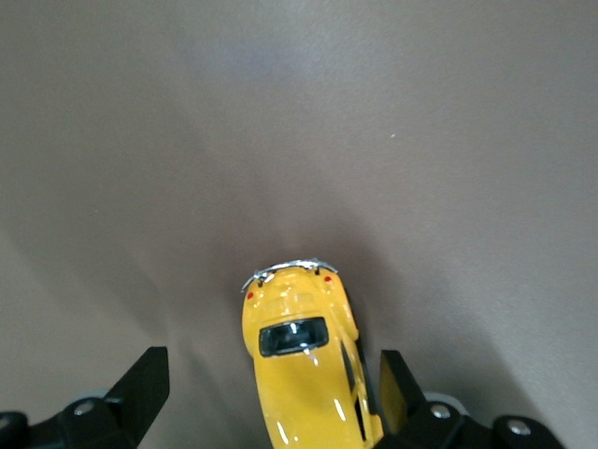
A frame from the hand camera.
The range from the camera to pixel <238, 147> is 159 mm.
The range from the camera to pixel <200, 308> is 171 mm.
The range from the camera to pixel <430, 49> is 148 mm.
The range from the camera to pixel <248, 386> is 174 mm.
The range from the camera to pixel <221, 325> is 171 mm.
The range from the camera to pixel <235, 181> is 162 mm.
